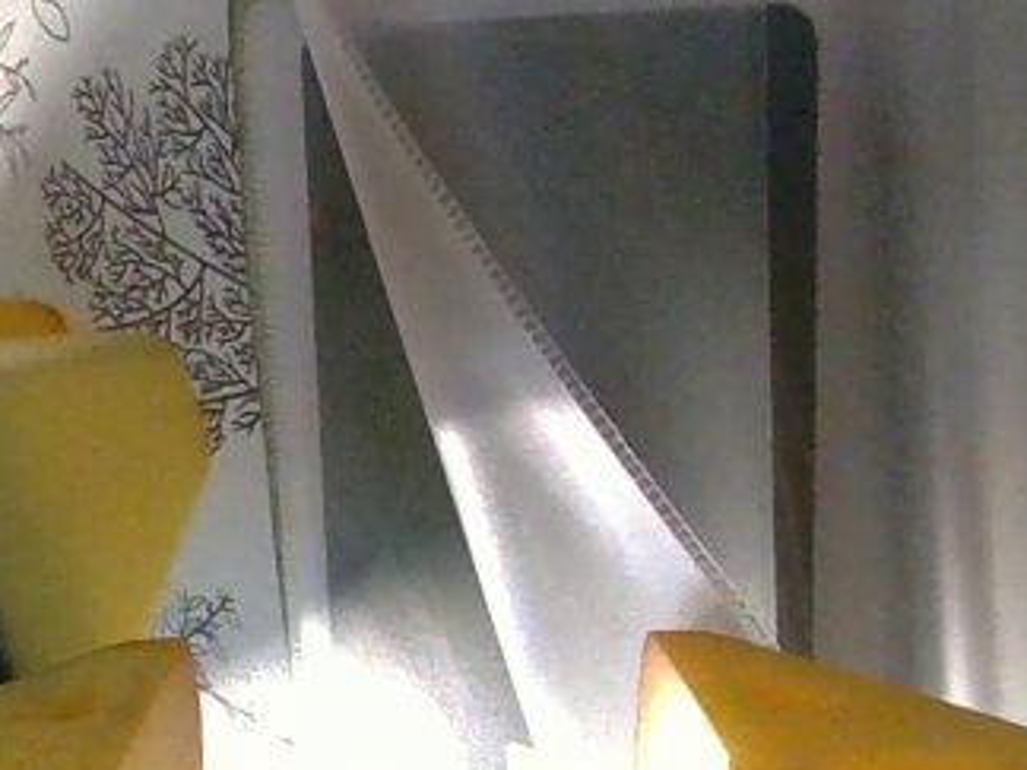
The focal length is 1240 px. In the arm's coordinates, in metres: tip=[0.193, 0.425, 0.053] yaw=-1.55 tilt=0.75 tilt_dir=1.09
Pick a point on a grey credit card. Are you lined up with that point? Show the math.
Grey credit card: at (603, 264)
Going straight down, the gripper lands at: (600, 588)
Gap right in the picture ≈ 0.000 m
Gap up in the picture ≈ 0.030 m
Picture right, in the arm's axes = (cos(yaw), sin(yaw)) = (cos(-1.55), sin(-1.55)) = (0.021, -1.000)
Picture up, in the arm's axes = (-sin(yaw), cos(yaw)) = (1.000, 0.021)
Move = gap right * picture right + gap up * picture up = 0.000 * (0.021, -1.000) + 0.030 * (1.000, 0.021) = (0.030, 0.001) m
New position = tip + move = (0.193, 0.425) + (0.030, 0.001) = (0.223, 0.426) m
Distance to move = sqrt(0.030^2 + 0.001^2) = 0.030 m
Lined up (within 0.02 m)? 0.030 >= 0.02, so no
